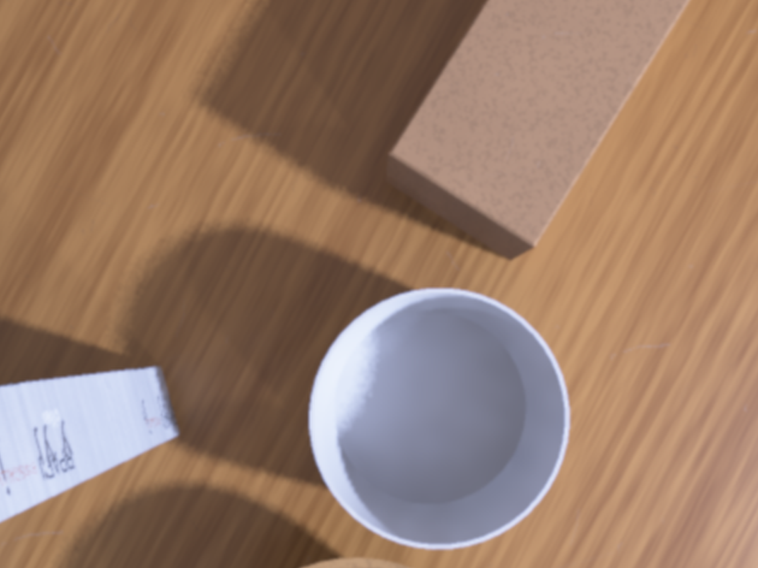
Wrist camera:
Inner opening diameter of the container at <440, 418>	7.5 centimeters
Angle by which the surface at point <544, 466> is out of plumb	2 deg
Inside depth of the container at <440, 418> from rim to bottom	4.4 centimeters
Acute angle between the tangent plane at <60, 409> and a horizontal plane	90 deg
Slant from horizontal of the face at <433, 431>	0 deg
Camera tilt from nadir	4 deg
